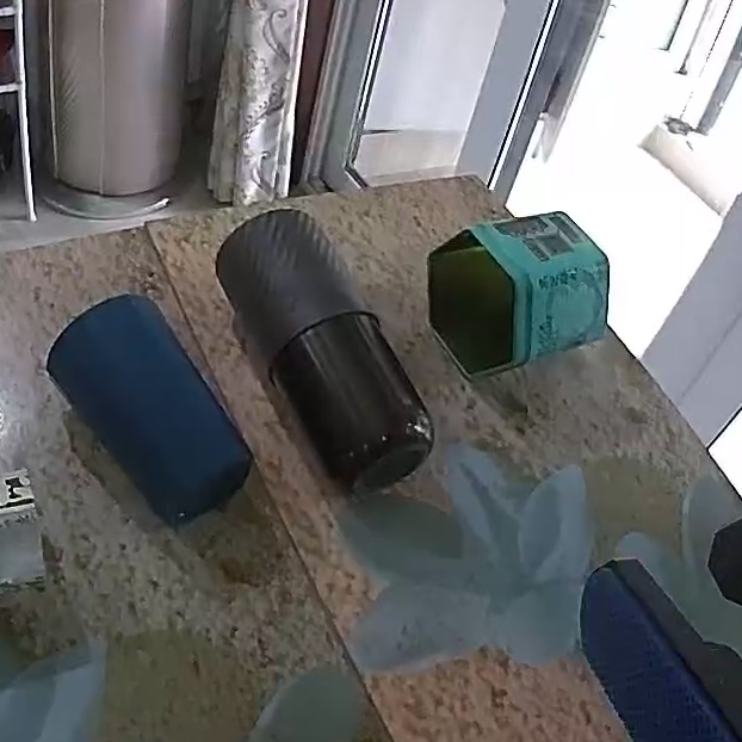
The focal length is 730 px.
I'm about to grab the green box near (517, 291). How wide is it in millimetres? Roughly is fine.
=> About 92 millimeters, judging by the image.
Where along the depth axis is the dark blue cup near (119, 362), counting from the camera in millimetres? Roughly is fine.
=> 385 millimeters from the camera.
Tell me the width of the dark blue cup near (119, 362) in the real world. (Unit: millimetres) Roughly is fine.
=> 64 millimeters or so.
Can you tell how far the black cylinder cup near (304, 319) is from the camera in millimetres? Roughly is fine.
=> 423 millimeters from the camera.
Planning a pinch grasp: is the black cylinder cup near (304, 319) narrower than the 100 millimeters finger gap?
=> yes
So how long's the black cylinder cup near (304, 319) in millimetres? Roughly is fine.
=> around 188 millimeters
